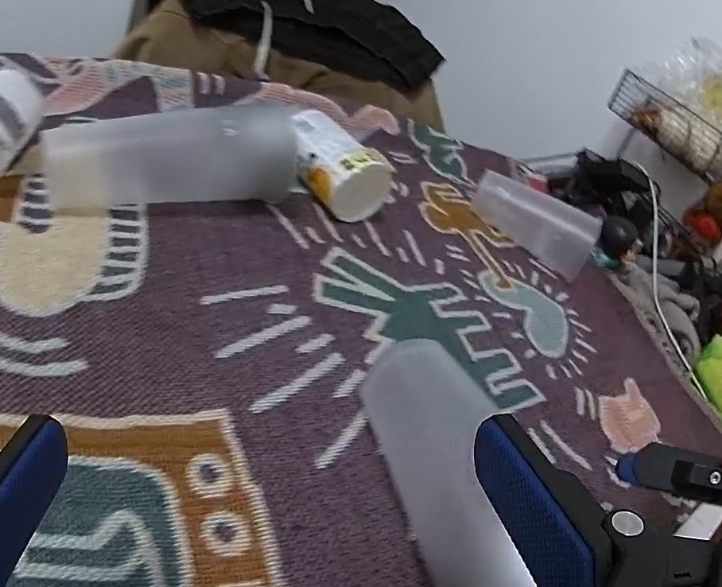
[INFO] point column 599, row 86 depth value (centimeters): 100.4
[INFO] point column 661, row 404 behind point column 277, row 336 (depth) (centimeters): 15.4
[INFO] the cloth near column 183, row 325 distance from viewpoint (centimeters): 27.2
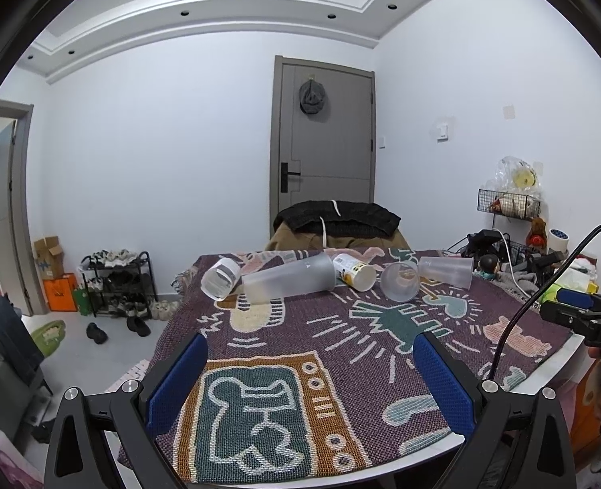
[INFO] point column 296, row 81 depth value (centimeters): 169.2
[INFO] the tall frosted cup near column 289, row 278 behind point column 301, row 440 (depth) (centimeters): 31.0
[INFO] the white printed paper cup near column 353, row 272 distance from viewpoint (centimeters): 53.2
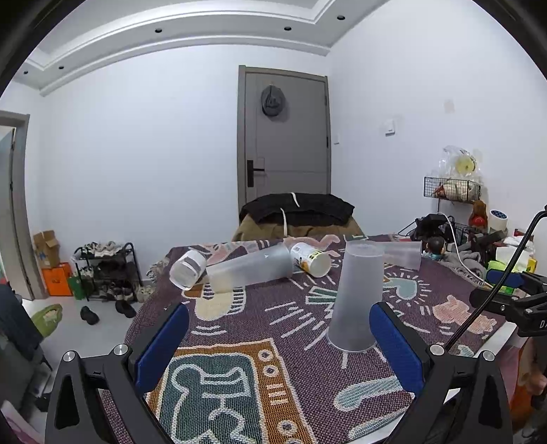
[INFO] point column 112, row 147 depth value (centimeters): 148.5
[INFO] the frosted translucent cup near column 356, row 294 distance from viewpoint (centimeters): 25.3
